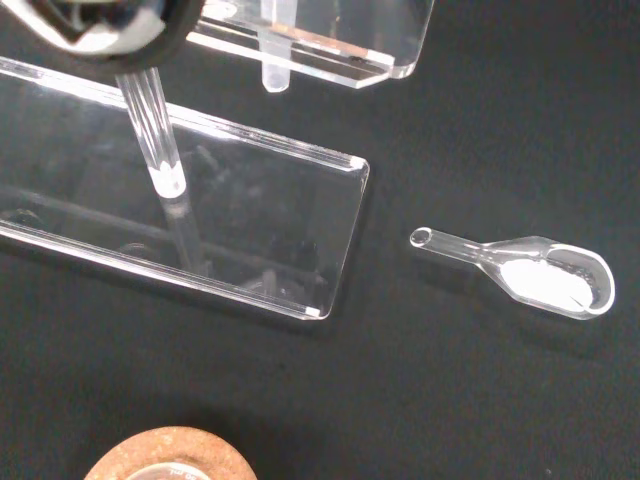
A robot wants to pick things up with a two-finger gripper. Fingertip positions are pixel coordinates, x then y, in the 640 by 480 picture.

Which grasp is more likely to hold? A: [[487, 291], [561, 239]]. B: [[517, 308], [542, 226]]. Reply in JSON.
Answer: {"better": "B", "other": "slips"}

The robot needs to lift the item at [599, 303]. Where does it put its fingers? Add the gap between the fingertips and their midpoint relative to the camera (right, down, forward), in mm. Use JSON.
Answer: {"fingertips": [[518, 308], [545, 228]], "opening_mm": 50, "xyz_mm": [110, 14, 323]}

